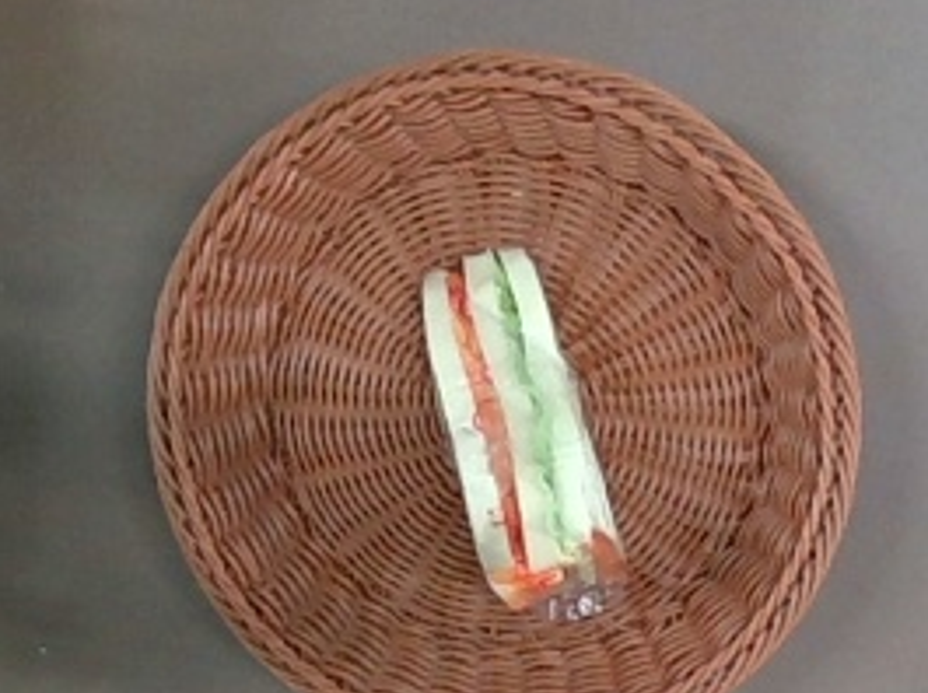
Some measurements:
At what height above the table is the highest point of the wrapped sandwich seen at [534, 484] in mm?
about 126 mm
